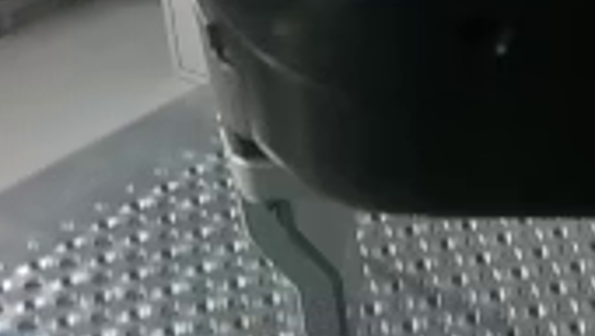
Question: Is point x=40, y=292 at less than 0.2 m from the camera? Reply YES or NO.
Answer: NO

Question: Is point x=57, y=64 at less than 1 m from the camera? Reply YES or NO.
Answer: NO

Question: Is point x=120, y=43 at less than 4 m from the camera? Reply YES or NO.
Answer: YES

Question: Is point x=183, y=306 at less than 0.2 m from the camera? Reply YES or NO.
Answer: NO

